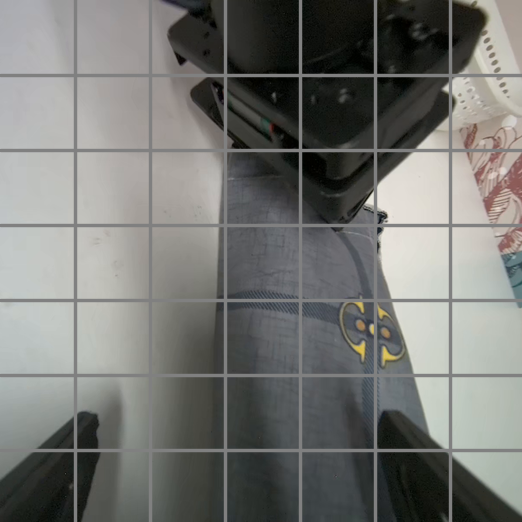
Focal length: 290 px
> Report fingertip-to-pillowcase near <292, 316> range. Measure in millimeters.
49
